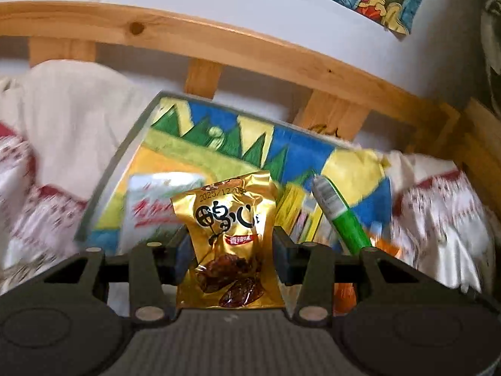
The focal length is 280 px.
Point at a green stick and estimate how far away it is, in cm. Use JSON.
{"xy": [339, 213], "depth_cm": 17.5}
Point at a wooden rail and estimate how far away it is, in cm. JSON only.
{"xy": [192, 36], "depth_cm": 33.5}
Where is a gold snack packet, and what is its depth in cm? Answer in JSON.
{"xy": [230, 239], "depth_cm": 14.3}
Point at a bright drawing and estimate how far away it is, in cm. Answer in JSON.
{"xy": [226, 137], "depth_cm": 38.3}
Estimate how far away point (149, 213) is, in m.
0.277
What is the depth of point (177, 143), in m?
0.366
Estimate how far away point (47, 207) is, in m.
0.267
